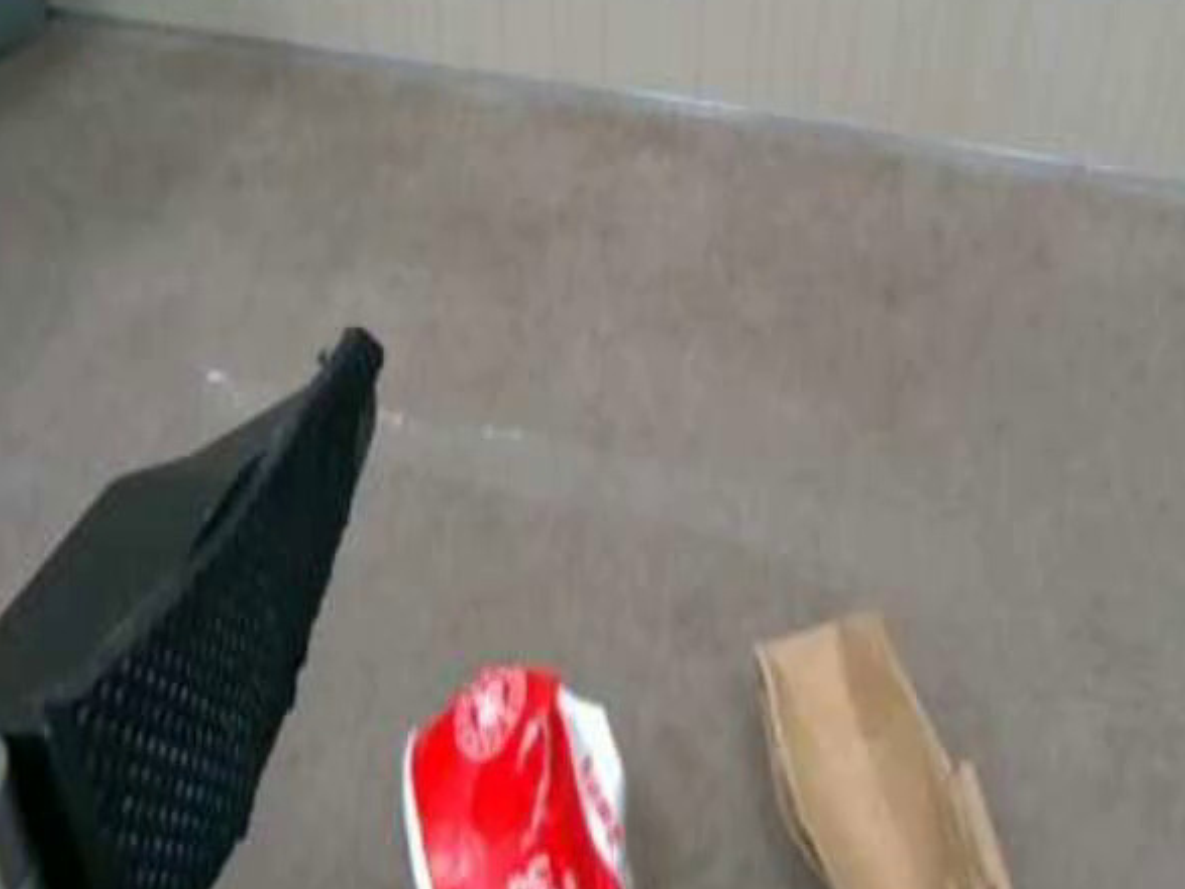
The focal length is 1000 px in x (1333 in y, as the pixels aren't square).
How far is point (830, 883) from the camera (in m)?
0.44
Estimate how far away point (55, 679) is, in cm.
7.2
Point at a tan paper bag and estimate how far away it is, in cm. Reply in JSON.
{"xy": [887, 819], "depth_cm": 42.8}
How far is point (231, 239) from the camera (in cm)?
76.8
